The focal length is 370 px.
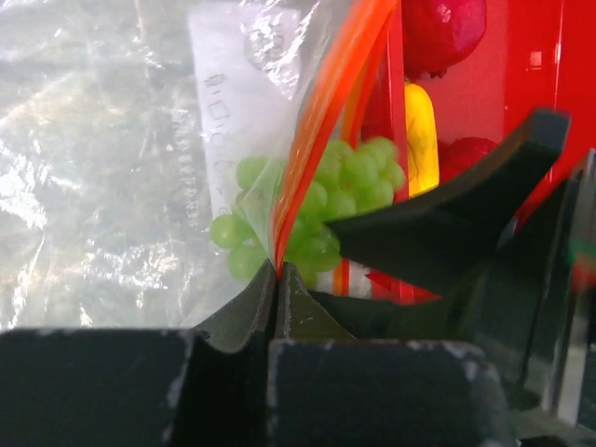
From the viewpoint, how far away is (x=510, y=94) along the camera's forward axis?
392 millimetres

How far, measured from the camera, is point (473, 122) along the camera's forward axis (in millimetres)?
380

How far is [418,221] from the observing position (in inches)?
5.66

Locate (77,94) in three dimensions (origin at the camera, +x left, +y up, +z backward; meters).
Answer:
(0.156, 0.093, -0.256)

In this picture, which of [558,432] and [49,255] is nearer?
[558,432]

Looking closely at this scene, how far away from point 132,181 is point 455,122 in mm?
313

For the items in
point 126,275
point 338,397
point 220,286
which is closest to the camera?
point 338,397

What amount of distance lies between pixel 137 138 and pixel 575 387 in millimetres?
287

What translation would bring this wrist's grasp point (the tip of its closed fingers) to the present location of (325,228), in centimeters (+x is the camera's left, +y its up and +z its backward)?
(-2.0, 1.6, -3.5)

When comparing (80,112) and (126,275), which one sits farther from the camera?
(126,275)

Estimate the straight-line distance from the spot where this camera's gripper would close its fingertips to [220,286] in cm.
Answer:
18.8

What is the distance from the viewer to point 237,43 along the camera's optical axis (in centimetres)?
28.6

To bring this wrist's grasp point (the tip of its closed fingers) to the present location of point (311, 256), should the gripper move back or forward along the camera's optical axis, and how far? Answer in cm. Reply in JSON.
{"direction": "forward", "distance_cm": 3.5}

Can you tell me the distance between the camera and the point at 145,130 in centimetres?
27.7

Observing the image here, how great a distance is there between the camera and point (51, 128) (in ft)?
0.836

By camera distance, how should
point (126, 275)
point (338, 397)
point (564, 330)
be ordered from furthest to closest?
point (126, 275) > point (564, 330) > point (338, 397)

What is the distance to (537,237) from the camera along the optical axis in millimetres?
96

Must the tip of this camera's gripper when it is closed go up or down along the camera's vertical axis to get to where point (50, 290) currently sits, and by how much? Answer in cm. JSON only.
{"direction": "down", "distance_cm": 3.1}

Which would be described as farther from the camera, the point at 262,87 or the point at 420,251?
the point at 262,87

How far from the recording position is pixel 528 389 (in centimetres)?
7.4

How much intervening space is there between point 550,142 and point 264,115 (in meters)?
0.233

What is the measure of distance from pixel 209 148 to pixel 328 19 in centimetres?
14.6

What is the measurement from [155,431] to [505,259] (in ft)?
0.371

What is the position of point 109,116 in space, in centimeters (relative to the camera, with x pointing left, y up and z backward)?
(13.8, 8.0, -26.6)

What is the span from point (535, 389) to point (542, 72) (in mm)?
446

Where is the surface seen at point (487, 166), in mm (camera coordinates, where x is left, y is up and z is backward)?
(-63, 20, -120)

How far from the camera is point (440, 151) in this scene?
0.364m
